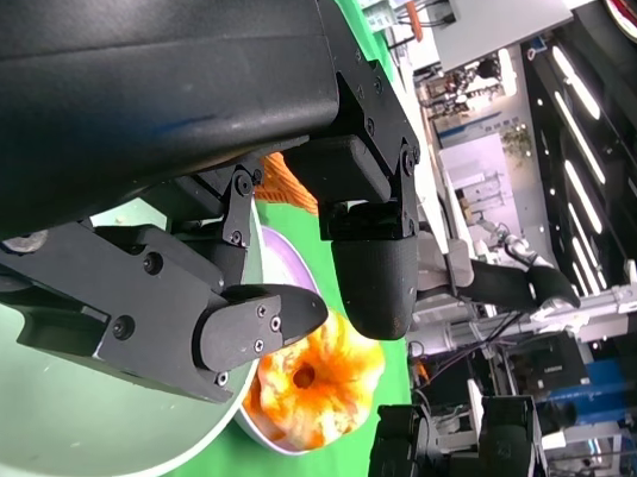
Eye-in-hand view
the spot at pixel (275, 234) distance from lens = 45 cm
camera-to-bread @ (318, 382) distance = 37 cm
direct distance the spot at pixel (589, 92)–the spot at pixel (275, 234) = 599 cm
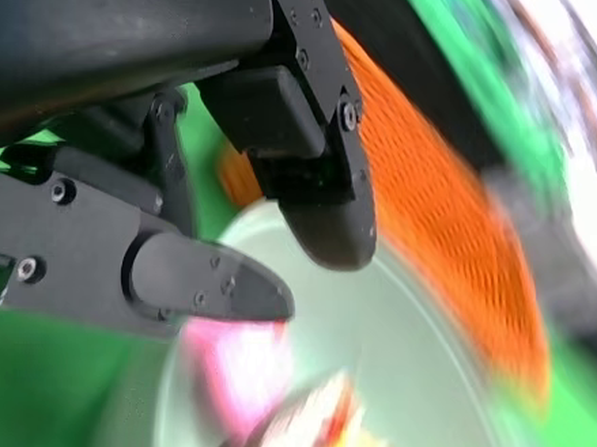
the spot at pixel (570, 416) distance from lens = 66 cm
camera-to-spot at pixel (114, 353) distance = 24 cm
direct distance the spot at pixel (479, 88)–the spot at pixel (189, 144) = 71 cm
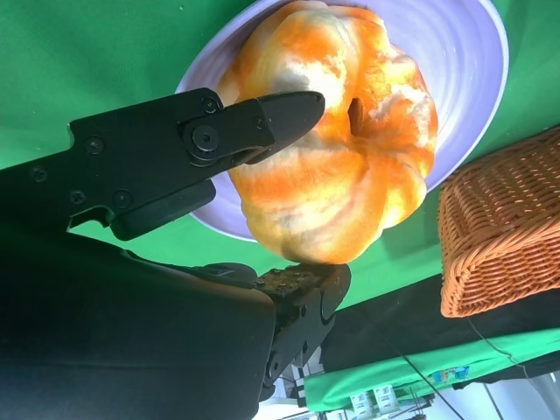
the spot at pixel (439, 207) distance from lens = 31 cm
camera-to-bread @ (350, 150) distance = 11 cm
direct distance the spot at pixel (521, 288)–the bread @ (350, 150) = 34 cm
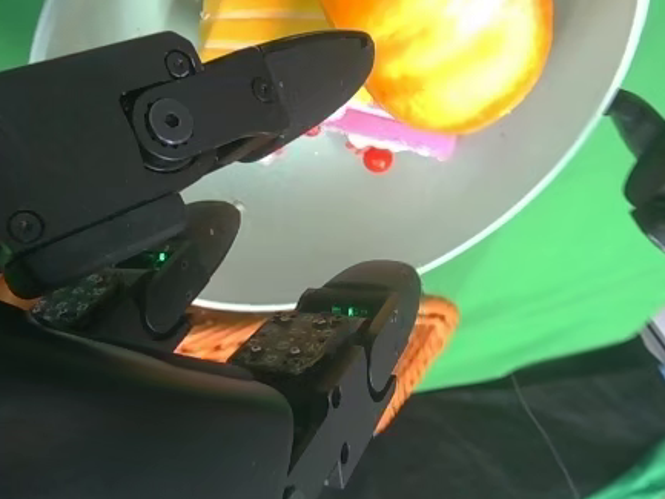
the spot at pixel (404, 37) distance from lens = 17 cm
camera-to-spot at pixel (154, 166) distance = 8 cm
direct distance the spot at pixel (444, 69)–the spot at pixel (456, 364) = 47 cm
